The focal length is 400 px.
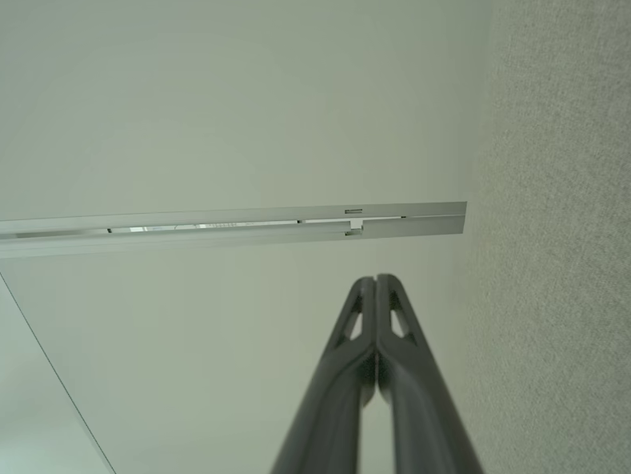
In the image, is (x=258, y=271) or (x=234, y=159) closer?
(x=234, y=159)

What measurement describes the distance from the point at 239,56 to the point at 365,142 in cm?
25.6

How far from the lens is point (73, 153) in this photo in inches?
30.87

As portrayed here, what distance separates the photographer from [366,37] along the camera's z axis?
65.5 cm

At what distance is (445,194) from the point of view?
0.771 m

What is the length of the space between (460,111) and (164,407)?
102.7 centimetres

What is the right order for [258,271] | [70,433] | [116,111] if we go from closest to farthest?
[116,111]
[258,271]
[70,433]

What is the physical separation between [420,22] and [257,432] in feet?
3.543

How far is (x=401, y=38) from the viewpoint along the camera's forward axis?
2.131 ft

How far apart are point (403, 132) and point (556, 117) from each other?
20.18 inches

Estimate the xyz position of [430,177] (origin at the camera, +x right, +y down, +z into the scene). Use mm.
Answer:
(226, -115, 757)

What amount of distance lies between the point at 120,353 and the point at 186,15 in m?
0.766

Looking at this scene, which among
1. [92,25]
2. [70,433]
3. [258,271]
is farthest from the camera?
[70,433]

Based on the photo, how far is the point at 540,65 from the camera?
242 mm

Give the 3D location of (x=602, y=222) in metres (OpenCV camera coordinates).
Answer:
(0.142, -0.008, 0.180)

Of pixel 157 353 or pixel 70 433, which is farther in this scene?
pixel 70 433

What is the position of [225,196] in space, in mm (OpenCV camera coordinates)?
(-173, -77, 806)

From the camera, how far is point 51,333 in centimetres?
98.2

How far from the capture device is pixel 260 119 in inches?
28.76

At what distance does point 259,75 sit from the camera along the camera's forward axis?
0.697m

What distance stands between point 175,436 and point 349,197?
0.870 meters

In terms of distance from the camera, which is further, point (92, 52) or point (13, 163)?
point (13, 163)

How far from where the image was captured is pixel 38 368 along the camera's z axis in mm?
1024
